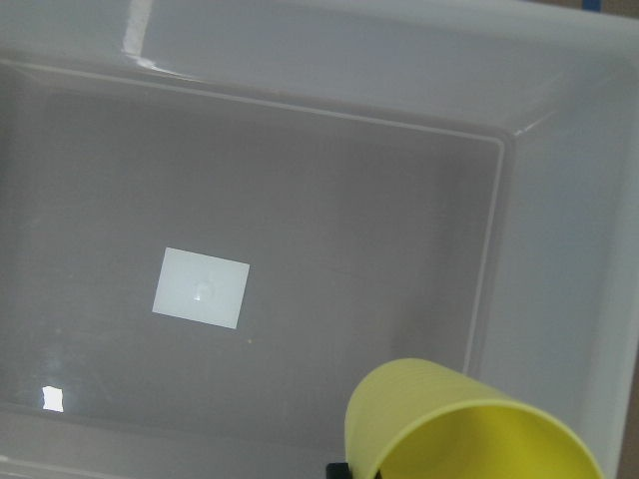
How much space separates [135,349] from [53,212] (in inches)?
3.33

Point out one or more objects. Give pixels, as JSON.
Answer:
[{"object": "cup", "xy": [459, 430]}]

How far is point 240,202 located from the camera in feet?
0.805

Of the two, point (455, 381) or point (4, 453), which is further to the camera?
point (4, 453)

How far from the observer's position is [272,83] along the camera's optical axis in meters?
0.241

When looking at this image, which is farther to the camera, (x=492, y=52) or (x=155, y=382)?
(x=155, y=382)

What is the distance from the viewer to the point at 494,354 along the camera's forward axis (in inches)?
9.59

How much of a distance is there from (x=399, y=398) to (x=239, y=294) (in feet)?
0.336

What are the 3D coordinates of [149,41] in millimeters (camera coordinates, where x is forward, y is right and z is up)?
(214, -79, 93)

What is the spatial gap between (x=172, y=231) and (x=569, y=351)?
0.631ft

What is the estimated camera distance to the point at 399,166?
0.246 meters

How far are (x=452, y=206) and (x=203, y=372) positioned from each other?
0.520ft

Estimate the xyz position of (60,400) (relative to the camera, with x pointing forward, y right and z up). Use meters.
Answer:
(0.244, -0.137, -0.083)

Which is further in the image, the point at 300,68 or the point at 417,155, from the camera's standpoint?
the point at 417,155

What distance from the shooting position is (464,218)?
246 mm

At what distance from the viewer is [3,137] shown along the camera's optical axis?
0.245 meters

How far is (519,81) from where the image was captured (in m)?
0.194

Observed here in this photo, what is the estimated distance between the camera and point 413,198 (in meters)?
0.246
